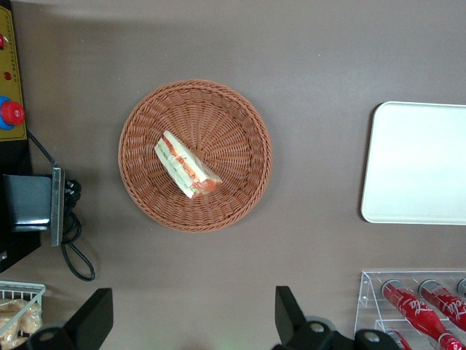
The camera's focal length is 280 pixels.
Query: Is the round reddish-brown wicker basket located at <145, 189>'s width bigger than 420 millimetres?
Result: No.
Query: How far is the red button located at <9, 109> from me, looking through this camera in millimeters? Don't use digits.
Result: Four hundred eighty-five millimetres.
